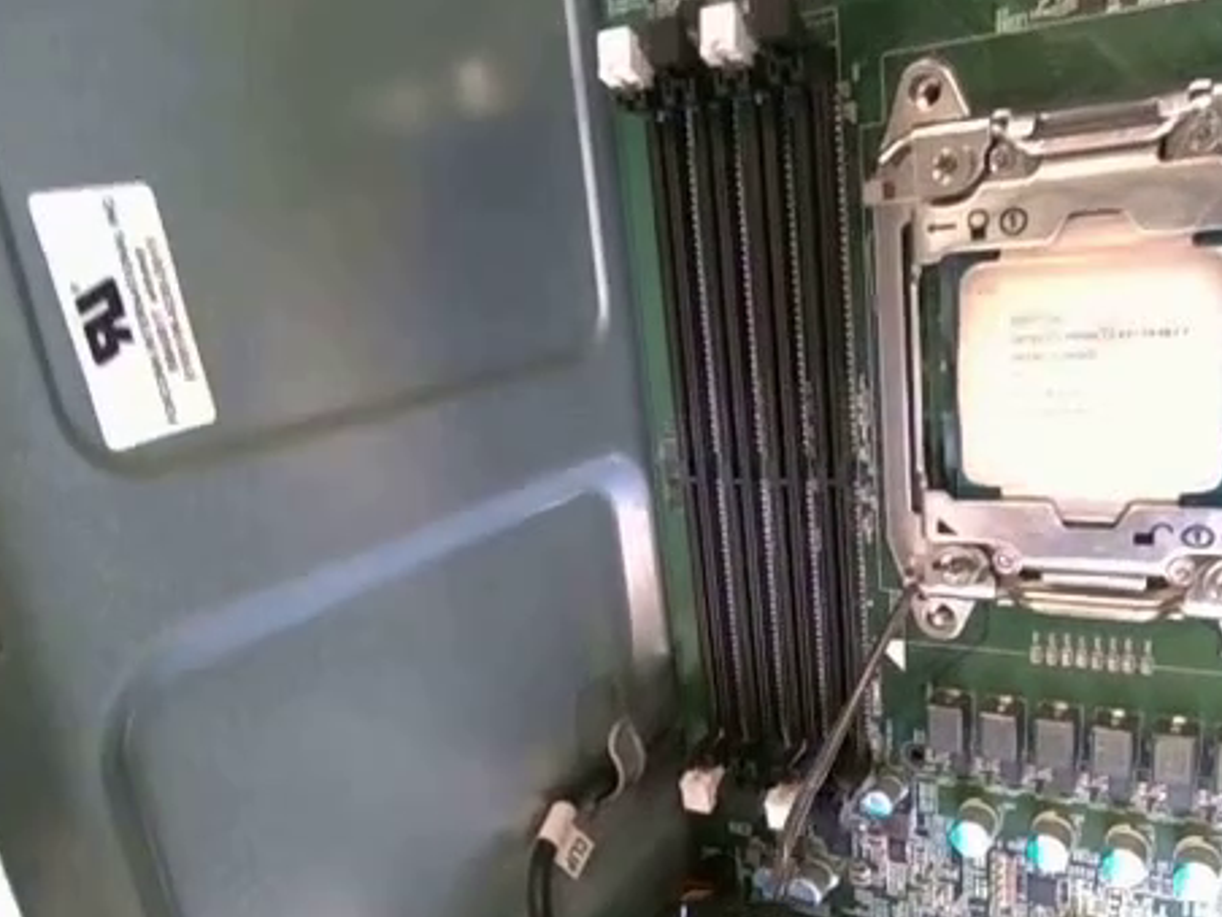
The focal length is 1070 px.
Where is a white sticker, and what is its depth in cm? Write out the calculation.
Position in the image: (128, 315)
Endpoints: (85, 186), (163, 437)
Apparent span = sqrt((163 - 85)^2 + (437 - 186)^2) = 263 px
True span: about 3.0 cm
Distance = focal length * true span / apparent span = 1070 * 3.0 / 263 = 12.2 cm
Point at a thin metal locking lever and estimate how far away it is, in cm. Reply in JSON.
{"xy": [858, 693], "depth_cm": 21.8}
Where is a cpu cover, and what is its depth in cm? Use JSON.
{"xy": [1115, 147], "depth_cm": 16.1}
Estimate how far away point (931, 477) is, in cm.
19.6
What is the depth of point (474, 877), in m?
0.201
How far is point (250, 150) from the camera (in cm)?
14.3
